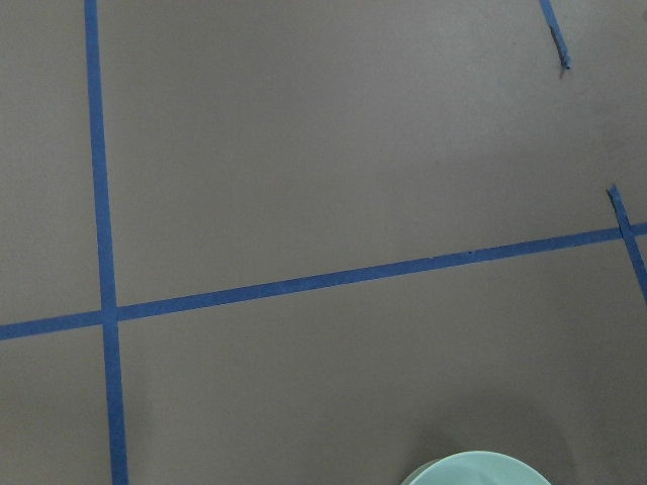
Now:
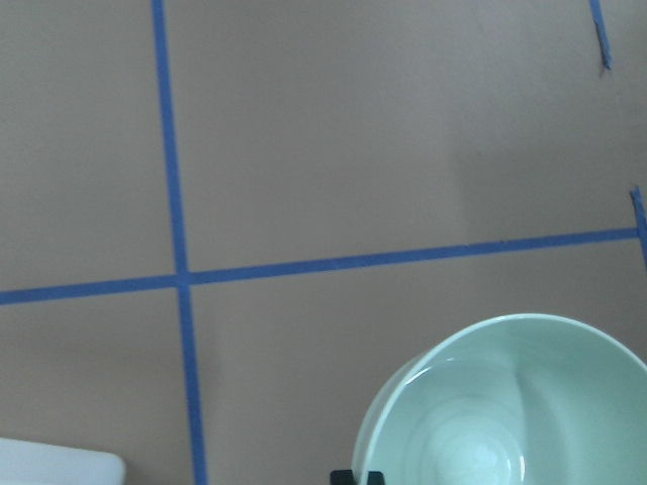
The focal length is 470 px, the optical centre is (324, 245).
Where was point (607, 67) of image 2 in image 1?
[566, 68]
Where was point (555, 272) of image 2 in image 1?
[534, 284]
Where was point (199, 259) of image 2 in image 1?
[129, 292]
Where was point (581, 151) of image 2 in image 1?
[549, 153]
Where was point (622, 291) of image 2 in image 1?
[614, 302]
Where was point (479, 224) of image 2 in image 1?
[443, 237]
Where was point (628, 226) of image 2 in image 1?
[609, 227]
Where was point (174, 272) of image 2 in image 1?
[99, 308]
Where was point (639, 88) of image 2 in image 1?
[604, 86]
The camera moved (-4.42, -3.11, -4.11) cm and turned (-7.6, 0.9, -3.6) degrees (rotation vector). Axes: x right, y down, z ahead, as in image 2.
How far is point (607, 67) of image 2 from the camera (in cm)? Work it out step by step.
Same point in image 1: (566, 68)
Lens distortion: small
Without the rotation = (566, 68) rotated by (7.6, -0.9, 3.6) degrees = (584, 11)
Shift in y = 11 − 67 = -56 px
Pixels from centre = 11 − 245 = -234 px
Depth = (focal length × move down − pixels from centre × move ahead) / shift = (470 × (-3.11) − (-234) × (-4.11)) / (-56) = (-1461.7 − 961.74) / (-56) = -2423.44 / (-56) = 43.3 cm
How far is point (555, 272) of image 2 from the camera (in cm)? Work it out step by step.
Same point in image 1: (534, 284)
Lens distortion: small
Without the rotation = (534, 284) rotated by (7.6, -0.9, 3.6) degrees = (524, 234)
Shift in y = 234 − 272 = -38 px
Pixels from centre = 234 − 245 = -11 px
Depth = (focal length × move down − pixels from centre × move ahead) / shift = (470 × (-3.11) − (-11) × (-4.11)) / (-38) = (-1461.7 − 45.21) / (-38) = -1506.91 / (-38) = 39.7 cm
